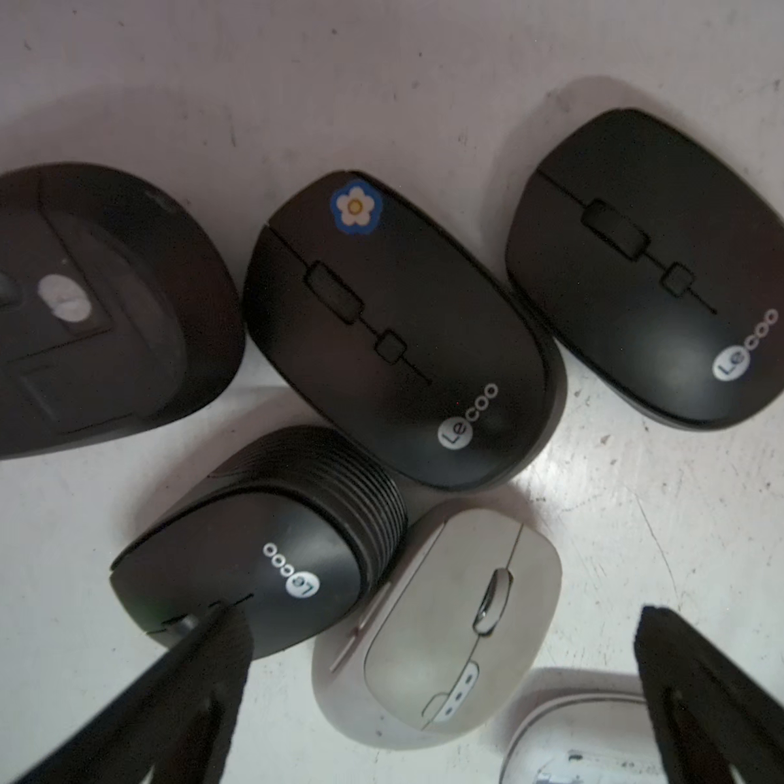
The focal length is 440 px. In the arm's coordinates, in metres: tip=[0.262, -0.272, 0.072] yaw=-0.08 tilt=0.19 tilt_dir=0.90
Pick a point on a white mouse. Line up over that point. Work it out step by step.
White mouse: pixel (418, 668)
Where the gripper would land: (422, 479)
Error right in the picture ~ -0.004 m
Error up in the picture ~ -0.040 m
Picture right, in the arm's axes = (cos(yaw), sin(yaw)) = (cos(-0.08), sin(-0.08)) = (0.997, -0.080)
Picture up, in the arm's axes = (-sin(yaw), cos(yaw)) = (0.080, 0.997)
Move = error right * picture right + error up * picture up = -0.004 * (0.997, -0.080) + (-0.040) * (0.080, 0.997) = (-0.007, -0.040) m
Target = tip + move = (0.262, -0.272) + (-0.007, -0.040) = (0.255, -0.312) m
Length of the move = sqrt((-0.007)**2 + (-0.040)**2) = 0.041 m
Lined up before the move (within 0.02 m)? 0.041 >= 0.02, so no
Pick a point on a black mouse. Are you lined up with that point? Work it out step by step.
Black mouse: pixel (666, 273)
Where the gripper would land: (422, 479)
Error right in the picture ~ 0.062 m
Error up in the picture ~ 0.068 m
Picture right, in the arm's axes = (cos(yaw), sin(yaw)) = (cos(-0.08), sin(-0.08)) = (0.997, -0.080)
Picture up, in the arm's axes = (-sin(yaw), cos(yaw)) = (0.080, 0.997)
Move = error right * picture right + error up * picture up = 0.062 * (0.997, -0.080) + 0.068 * (0.080, 0.997) = (0.067, 0.063) m
Target = tip + move = (0.262, -0.272) + (0.067, 0.063) = (0.329, -0.209) m
Length of the move = sqrt(0.067**2 + 0.063**2) = 0.092 m
Lined up (within 0.02 m)? 0.092 >= 0.02, so no
